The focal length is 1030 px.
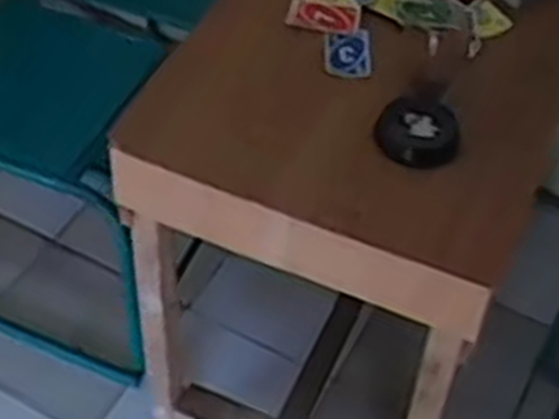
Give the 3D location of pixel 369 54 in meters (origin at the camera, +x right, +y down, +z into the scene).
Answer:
(0.113, -0.195, 1.286)

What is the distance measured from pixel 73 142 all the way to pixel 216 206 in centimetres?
50.6

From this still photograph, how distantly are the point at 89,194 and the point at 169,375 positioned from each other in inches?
11.09

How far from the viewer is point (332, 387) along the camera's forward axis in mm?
1669

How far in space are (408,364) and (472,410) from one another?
0.14 metres

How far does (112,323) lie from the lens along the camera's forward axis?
1.90 metres

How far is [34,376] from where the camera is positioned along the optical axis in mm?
1726

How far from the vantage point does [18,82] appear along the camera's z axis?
158.2 cm

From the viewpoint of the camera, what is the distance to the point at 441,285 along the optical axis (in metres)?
1.11

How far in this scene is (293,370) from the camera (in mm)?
1763

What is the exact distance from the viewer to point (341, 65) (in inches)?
51.24

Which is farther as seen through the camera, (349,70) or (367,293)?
(349,70)

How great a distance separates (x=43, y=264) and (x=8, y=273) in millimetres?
75

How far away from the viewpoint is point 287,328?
1794mm

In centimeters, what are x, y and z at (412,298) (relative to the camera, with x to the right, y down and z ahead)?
(14.7, 9.8, 114.5)

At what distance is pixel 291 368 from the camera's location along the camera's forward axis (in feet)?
5.82

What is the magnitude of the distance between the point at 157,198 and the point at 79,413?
62.5 centimetres

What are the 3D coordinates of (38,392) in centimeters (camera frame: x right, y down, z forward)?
(-39.4, 29.8, 171.3)

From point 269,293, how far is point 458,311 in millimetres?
725

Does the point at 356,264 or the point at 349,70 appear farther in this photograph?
the point at 349,70
